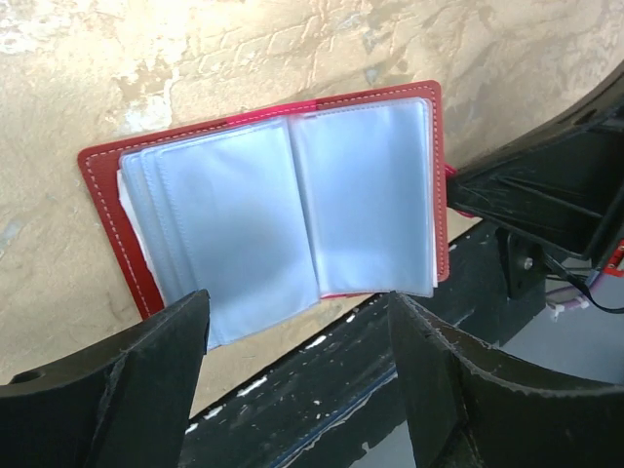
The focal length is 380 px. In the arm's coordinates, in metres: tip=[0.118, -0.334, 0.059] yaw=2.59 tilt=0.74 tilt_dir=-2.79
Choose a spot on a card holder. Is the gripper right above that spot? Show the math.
Card holder: pixel (284, 209)
Where the gripper would land: (262, 271)
Offset right in the picture: about 0.012 m
Offset up in the picture: about 0.028 m
Picture right, in the arm's axes = (cos(yaw), sin(yaw)) = (cos(2.59), sin(2.59)) = (-0.852, 0.524)
Picture up, in the arm's axes = (-sin(yaw), cos(yaw)) = (-0.524, -0.852)
Move = offset right * picture right + offset up * picture up = 0.012 * (-0.852, 0.524) + 0.028 * (-0.524, -0.852) = (-0.025, -0.018) m
New position = tip + move = (0.118, -0.334) + (-0.025, -0.018) = (0.093, -0.352) m
Length of the move = sqrt((-0.025)^2 + (-0.018)^2) = 0.031 m
Lined up (within 0.02 m)? 0.031 >= 0.02, so no
